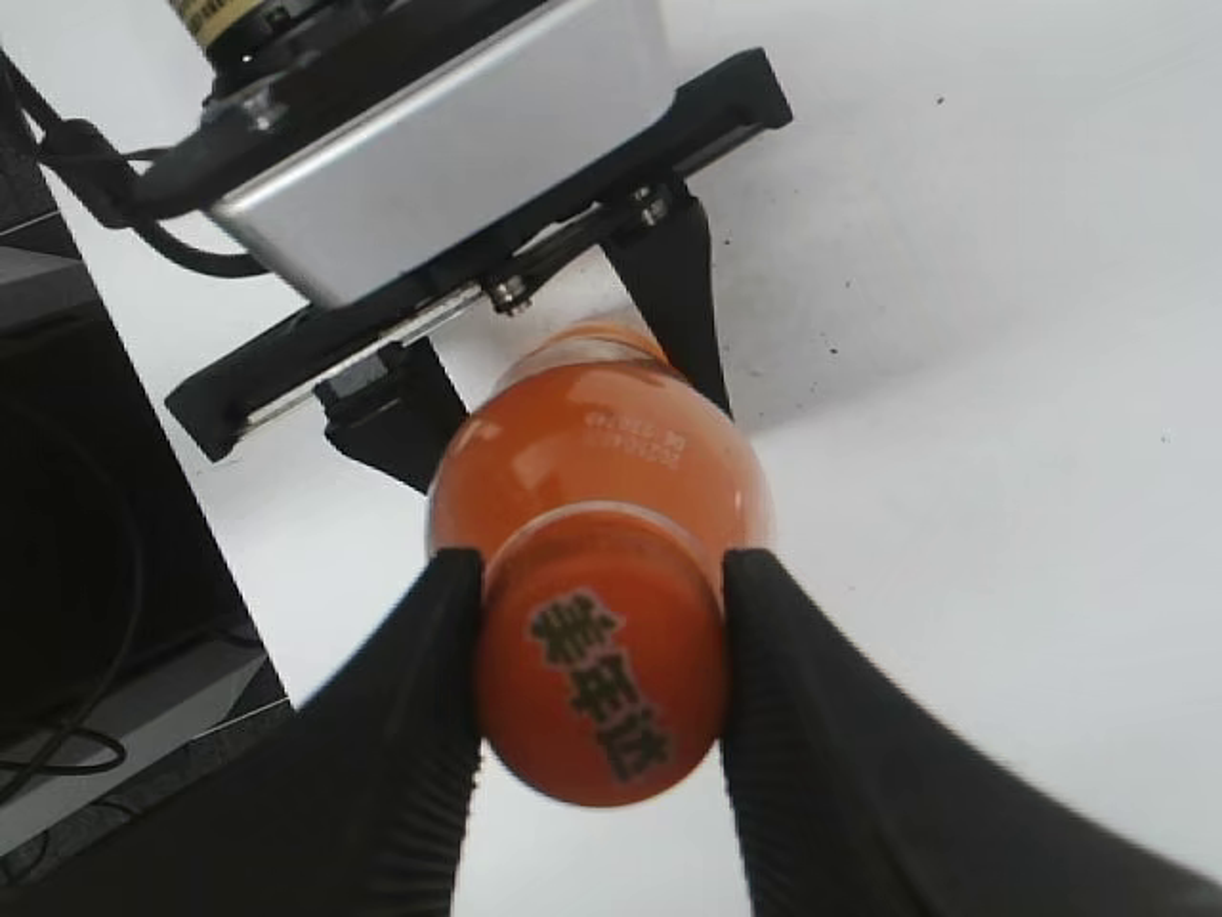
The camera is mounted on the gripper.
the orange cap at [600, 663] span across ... 1.1 in.
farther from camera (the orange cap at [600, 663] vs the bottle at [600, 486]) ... The bottle.
